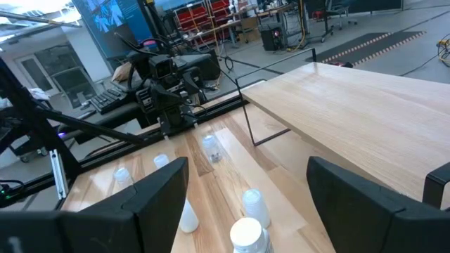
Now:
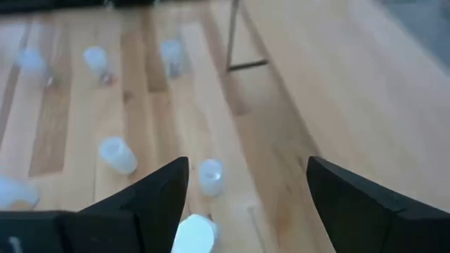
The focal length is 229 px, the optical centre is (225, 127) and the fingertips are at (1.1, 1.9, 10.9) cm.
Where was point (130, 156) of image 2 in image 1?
[192, 215]
